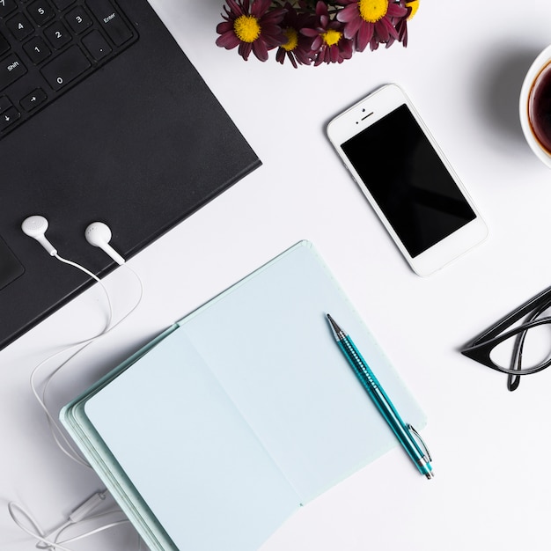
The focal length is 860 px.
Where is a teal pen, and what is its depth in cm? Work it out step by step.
Position in the image: (384, 402)
Endpoints: (327, 314), (431, 476)
Apparent size = sqrt((431 - 327)^2 + (476 - 314)^2) = 193 px
Actual size: about 13.3 cm
Depth = focal length * actual size / apparent size = 860 * 13.3 / 193 = 59.3 cm
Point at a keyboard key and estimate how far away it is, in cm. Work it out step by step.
Position in the image: (65, 67)
Endpoints: (47, 80), (84, 55)
Apparent size = sqrt((84 - 47)^2 + (80 - 55)^2) = 45 px
Actual size: about 2.8 cm
Depth = focal length * actual size / apparent size = 860 * 2.8 / 45 = 53.5 cm
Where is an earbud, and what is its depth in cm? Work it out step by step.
Position in the image: (102, 239)
Endpoints: (90, 224), (121, 264)
Apparent size = sqrt((121 - 90)^2 + (264 - 224)^2) = 51 px
Actual size: about 3.2 cm
Depth = focal length * actual size / apparent size = 860 * 3.2 / 51 = 54.0 cm
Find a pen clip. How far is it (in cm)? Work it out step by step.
Position in the image: (420, 441)
Endpoints: (408, 423), (431, 460)
Apparent size = sqrt((431 - 408)^2 + (460 - 423)^2) = 44 px
Actual size: about 3.1 cm
Depth = focal length * actual size / apparent size = 860 * 3.1 / 44 = 60.6 cm
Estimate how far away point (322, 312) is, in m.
0.596
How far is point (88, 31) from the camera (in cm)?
53.9
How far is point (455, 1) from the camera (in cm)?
58.4
